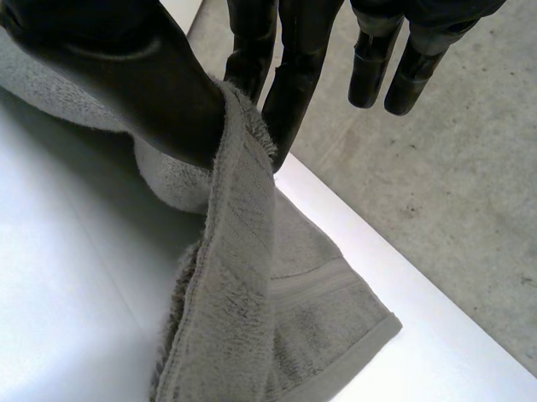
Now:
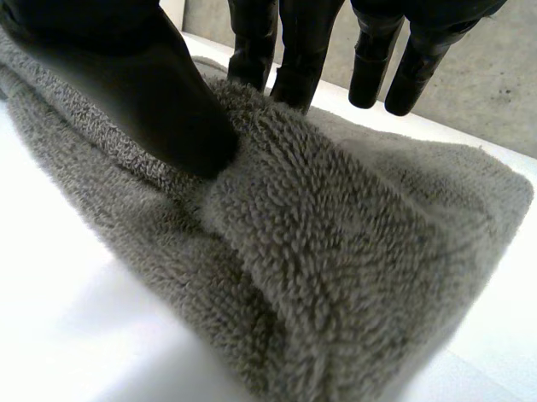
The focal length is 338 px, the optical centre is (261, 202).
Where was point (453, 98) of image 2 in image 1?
[374, 199]
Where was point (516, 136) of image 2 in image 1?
[410, 246]
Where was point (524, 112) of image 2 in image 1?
[419, 230]
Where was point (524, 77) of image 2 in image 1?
[426, 203]
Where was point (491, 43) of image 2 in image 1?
[410, 168]
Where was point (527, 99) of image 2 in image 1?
[423, 221]
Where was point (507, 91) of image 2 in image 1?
[412, 209]
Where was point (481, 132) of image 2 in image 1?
[387, 234]
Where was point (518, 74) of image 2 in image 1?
[422, 199]
